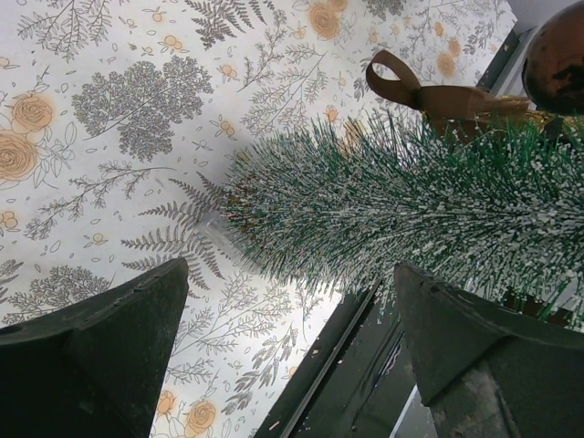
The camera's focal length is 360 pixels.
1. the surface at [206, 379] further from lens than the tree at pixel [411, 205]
Yes
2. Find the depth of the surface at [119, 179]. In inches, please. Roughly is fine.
The depth is 13 inches.
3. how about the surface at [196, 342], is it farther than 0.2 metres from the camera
Yes
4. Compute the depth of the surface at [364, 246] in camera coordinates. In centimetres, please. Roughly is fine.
Approximately 20 centimetres.
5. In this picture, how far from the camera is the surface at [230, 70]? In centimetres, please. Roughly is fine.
Roughly 38 centimetres.
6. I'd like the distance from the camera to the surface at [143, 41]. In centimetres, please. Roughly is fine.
34 centimetres from the camera.
